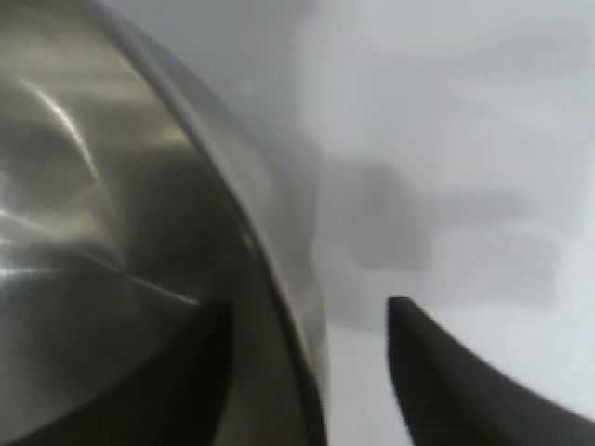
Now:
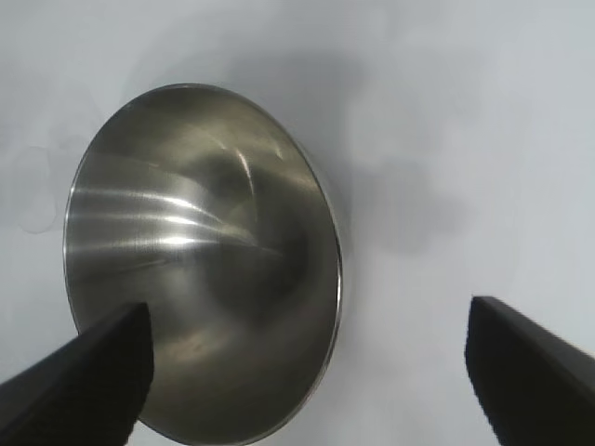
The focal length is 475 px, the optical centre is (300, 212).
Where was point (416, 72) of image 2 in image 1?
out of view
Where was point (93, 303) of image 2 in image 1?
out of view
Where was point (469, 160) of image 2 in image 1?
[574, 151]
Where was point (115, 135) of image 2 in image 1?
out of view
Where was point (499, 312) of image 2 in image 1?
on the gripper
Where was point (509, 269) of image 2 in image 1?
out of view
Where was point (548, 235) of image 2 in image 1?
out of view
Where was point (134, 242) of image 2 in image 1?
out of view
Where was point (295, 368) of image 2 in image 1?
out of view
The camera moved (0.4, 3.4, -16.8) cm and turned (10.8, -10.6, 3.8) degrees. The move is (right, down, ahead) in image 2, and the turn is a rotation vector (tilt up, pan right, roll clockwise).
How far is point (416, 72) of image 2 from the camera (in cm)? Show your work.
Match in image 1: out of view, so can't triangulate
Estimated depth ≈ 31.5 cm
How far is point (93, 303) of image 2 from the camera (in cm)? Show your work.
Match in image 1: out of view, so can't triangulate
Estimated depth ≈ 30.8 cm
